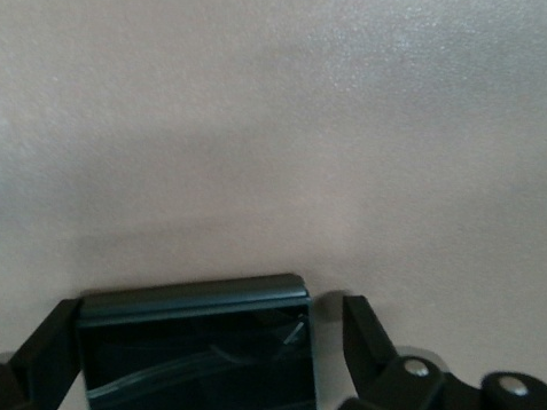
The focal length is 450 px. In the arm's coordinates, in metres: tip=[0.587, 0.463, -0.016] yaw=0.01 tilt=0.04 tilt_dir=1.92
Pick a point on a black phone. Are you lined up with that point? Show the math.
Black phone: pixel (196, 349)
Spot straight below the gripper: (214, 306)
Error right in the picture ≈ -0.003 m
Error up in the picture ≈ -0.002 m
Picture right, in the arm's axes = (cos(yaw), sin(yaw)) = (cos(0.01), sin(0.01)) = (1.000, 0.010)
Picture up, in the arm's axes = (-sin(yaw), cos(yaw)) = (-0.010, 1.000)
Move = error right × picture right + error up × picture up = -0.003 × (1.000, 0.010) + (-0.002) × (-0.010, 1.000) = (-0.003, -0.002) m
Target = tip + move = (0.587, 0.463) + (-0.003, -0.002) = (0.584, 0.461) m
Distance to move = √((-0.003)² + (-0.002)²) = 0.004 m
Lined up (within 0.02 m)? 0.004 < 0.02, so yes
